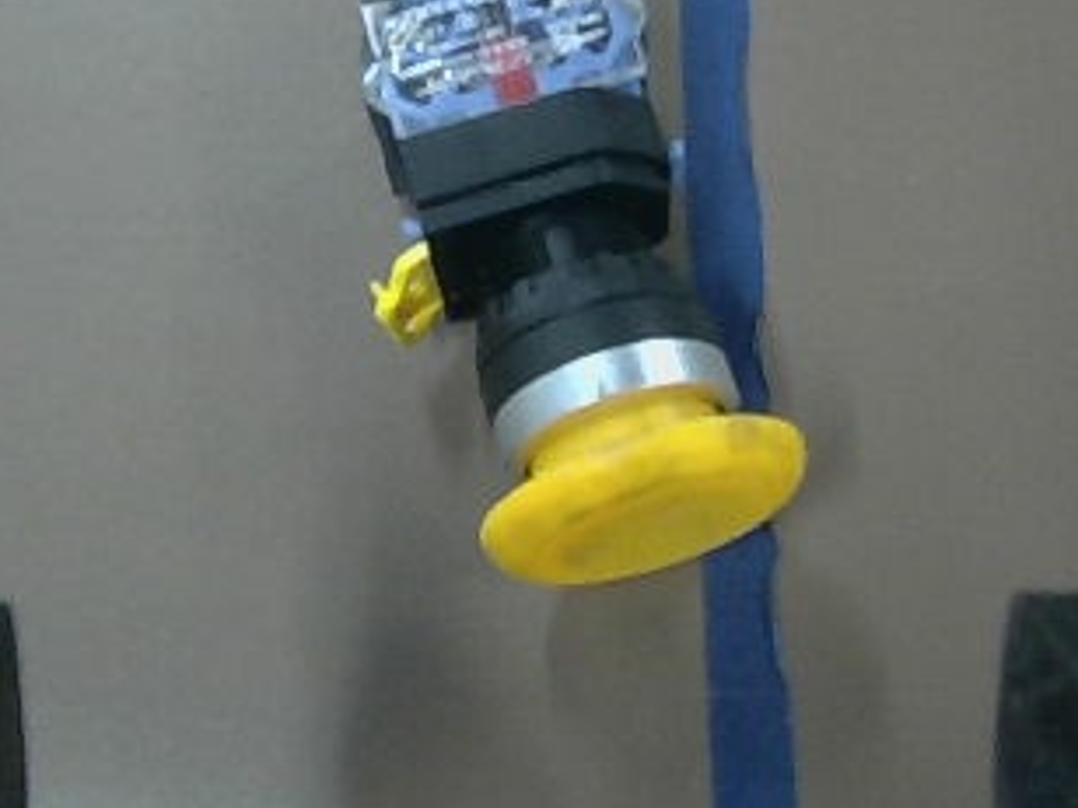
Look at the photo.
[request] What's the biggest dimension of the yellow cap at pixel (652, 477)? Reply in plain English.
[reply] Best guess, 3.7 cm.
